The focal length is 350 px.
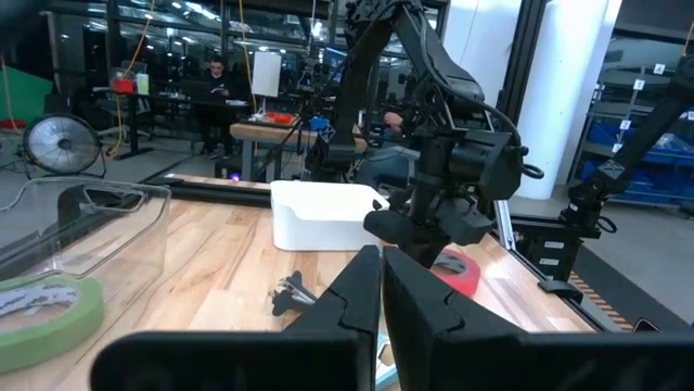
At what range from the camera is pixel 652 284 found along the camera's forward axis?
257.5 centimetres

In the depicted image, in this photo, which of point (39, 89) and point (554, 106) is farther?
point (554, 106)

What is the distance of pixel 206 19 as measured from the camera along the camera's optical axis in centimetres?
391.5

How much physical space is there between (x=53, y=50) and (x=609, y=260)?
19.075 feet

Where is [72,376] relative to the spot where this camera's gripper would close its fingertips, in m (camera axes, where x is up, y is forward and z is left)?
(-0.130, 0.182, 0.243)

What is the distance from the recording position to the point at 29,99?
339.4 cm

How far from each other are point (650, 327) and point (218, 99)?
3.59m

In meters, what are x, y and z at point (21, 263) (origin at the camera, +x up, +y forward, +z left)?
(-0.079, 0.425, 0.401)

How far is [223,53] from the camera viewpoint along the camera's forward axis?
397.1cm

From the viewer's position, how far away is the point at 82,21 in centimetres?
374.7

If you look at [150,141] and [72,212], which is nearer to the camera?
[72,212]

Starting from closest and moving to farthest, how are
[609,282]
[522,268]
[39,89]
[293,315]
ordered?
[293,315] < [522,268] < [609,282] < [39,89]

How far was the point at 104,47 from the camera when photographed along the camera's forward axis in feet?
12.52

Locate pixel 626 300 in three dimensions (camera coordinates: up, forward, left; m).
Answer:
(-0.672, 2.293, -1.828)

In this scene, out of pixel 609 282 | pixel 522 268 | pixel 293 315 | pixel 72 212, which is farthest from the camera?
pixel 609 282

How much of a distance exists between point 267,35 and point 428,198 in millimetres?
4101

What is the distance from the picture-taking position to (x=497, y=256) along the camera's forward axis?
0.65m

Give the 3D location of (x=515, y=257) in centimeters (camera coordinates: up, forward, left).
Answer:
(-11.0, 65.1, -30.9)

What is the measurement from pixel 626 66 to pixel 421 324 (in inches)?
233.66

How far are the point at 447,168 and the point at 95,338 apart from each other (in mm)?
420

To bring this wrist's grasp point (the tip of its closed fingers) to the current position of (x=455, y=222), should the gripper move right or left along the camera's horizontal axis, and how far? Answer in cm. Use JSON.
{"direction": "right", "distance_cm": 12.2}

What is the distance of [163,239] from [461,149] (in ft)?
1.30

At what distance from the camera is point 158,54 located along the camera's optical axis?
155.08 inches

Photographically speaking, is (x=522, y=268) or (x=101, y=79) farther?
(x=101, y=79)

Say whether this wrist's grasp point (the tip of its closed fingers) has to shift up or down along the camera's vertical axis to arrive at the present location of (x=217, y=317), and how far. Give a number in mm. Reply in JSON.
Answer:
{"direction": "down", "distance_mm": 113}

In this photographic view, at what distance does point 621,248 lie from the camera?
3.24 meters

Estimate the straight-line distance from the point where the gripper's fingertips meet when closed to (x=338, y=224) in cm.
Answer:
46.0
